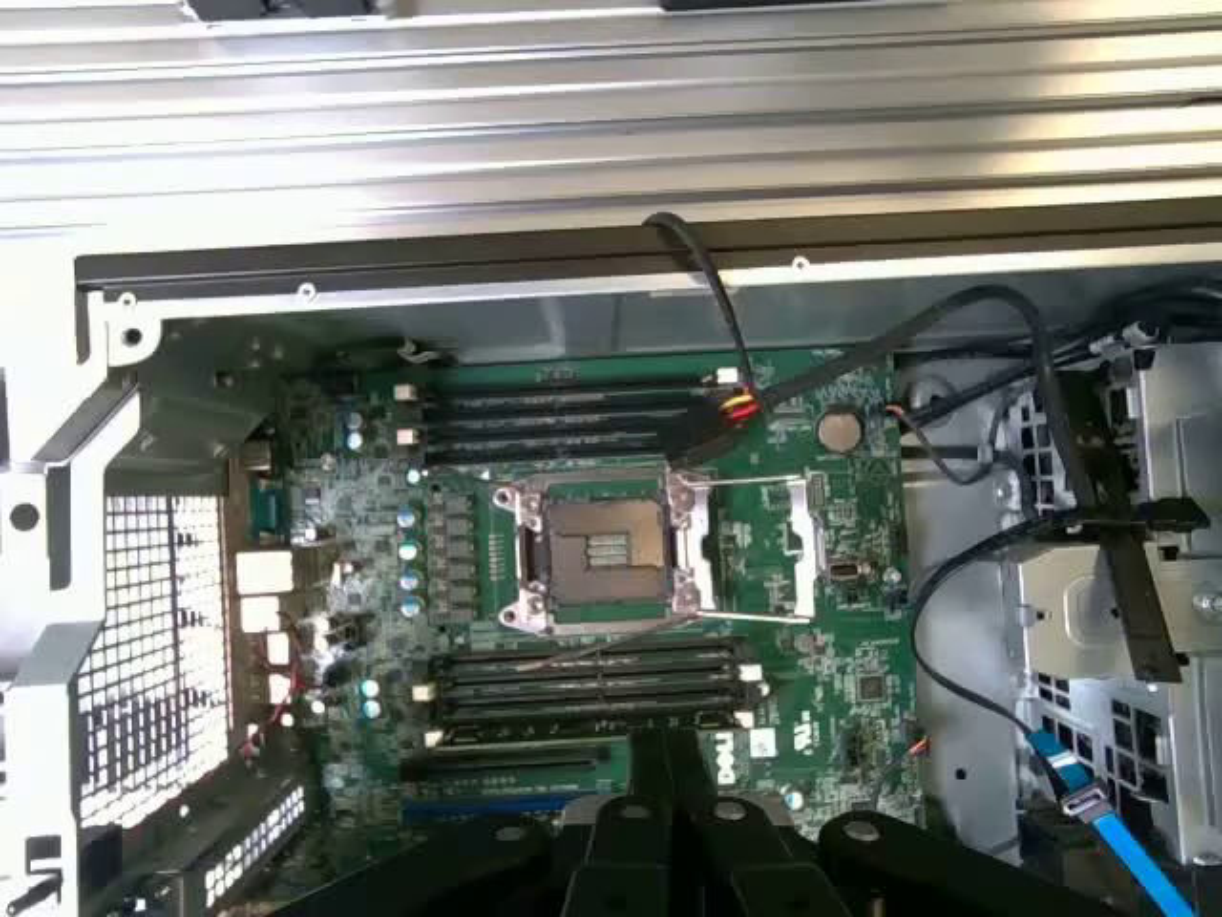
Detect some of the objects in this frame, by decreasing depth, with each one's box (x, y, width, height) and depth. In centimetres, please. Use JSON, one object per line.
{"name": "green computer motherboard", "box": [275, 353, 645, 484], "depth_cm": 35.3}
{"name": "black power cable", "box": [909, 508, 235, 229], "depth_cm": 28.2}
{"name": "blue cable", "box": [1029, 730, 166, 187], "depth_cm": 25.0}
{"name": "black power cable", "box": [643, 212, 117, 187], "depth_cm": 20.7}

